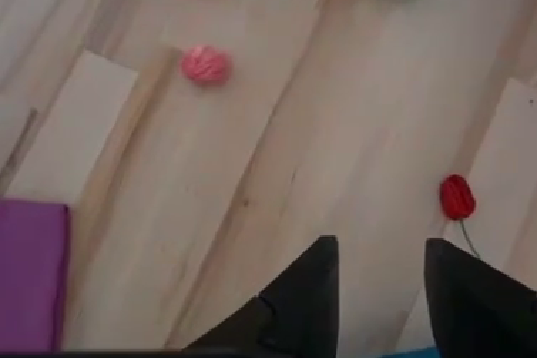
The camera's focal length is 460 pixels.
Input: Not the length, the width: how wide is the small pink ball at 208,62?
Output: About 0.032 m.
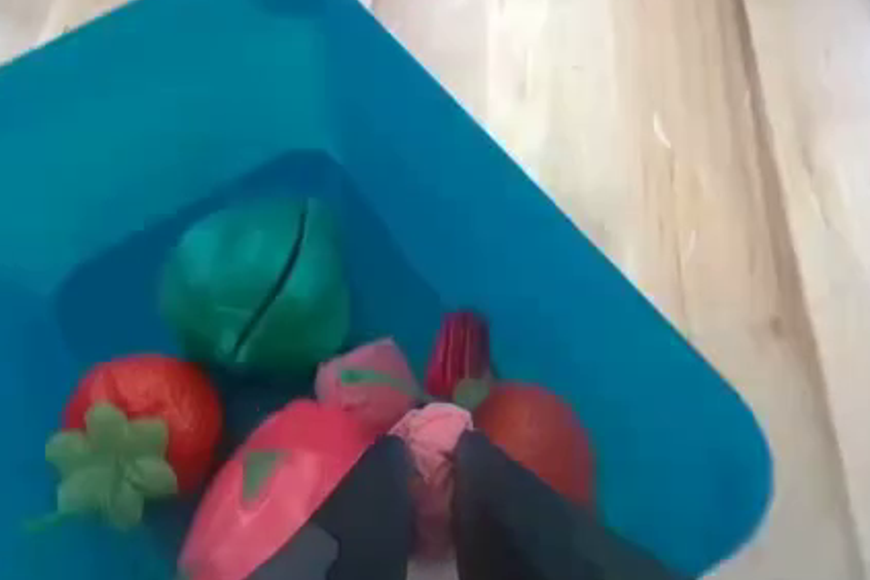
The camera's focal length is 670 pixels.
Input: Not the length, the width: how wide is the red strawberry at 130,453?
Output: About 0.036 m.
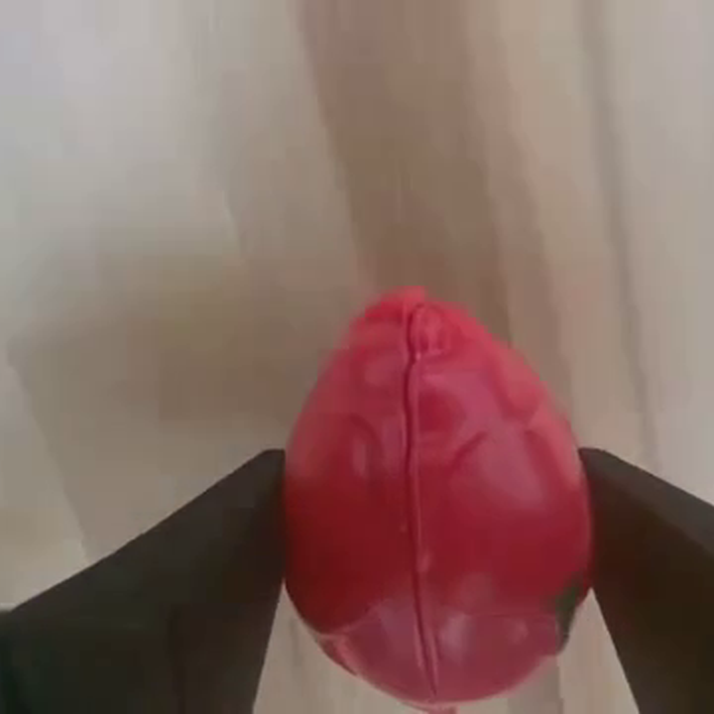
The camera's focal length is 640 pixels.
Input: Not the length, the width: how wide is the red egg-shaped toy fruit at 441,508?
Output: About 0.047 m.
